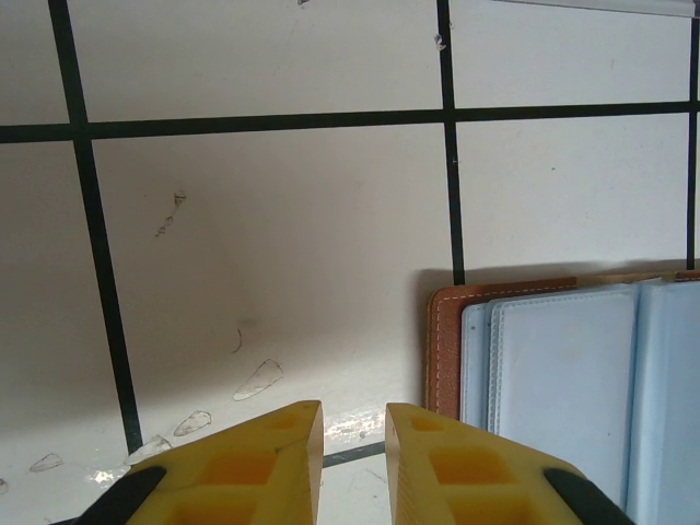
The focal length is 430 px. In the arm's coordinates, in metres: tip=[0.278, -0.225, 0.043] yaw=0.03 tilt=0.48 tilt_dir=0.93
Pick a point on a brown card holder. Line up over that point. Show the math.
Brown card holder: at (525, 361)
Spot straight below the gripper: (316, 371)
Error right in the image ≈ 0.063 m
Error up in the image ≈ 0.001 m
Image right, in the arm's axes = (cos(yaw), sin(yaw)) = (cos(0.03), sin(0.03)) = (1.000, 0.030)
Image up, in the arm's axes = (-sin(yaw), cos(yaw)) = (-0.030, 1.000)
Move = error right · image right + error up · image up = 0.063 · (1.000, 0.030) + 0.001 · (-0.030, 1.000) = (0.063, 0.003) m
Goal = tip + move = (0.278, -0.225) + (0.063, 0.003) = (0.341, -0.222) m
Length of the move = √(0.063² + 0.003²) = 0.063 m
Lined up already (within 0.02 m)? 0.063 ≥ 0.02, so no
